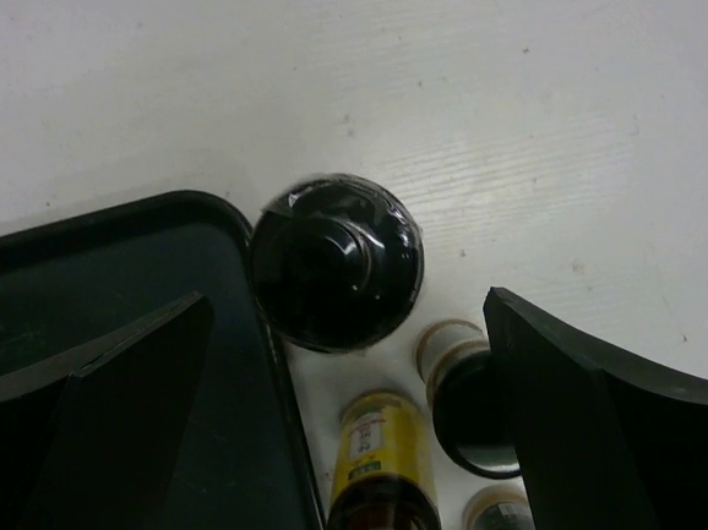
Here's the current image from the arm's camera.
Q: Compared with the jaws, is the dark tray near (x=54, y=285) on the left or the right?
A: Left.
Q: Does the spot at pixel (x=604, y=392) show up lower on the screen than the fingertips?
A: Yes.
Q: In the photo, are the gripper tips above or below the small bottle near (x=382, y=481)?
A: Above.
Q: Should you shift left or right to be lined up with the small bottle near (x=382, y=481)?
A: Right.
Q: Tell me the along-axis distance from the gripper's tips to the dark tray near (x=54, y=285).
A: Approx. 3 inches.
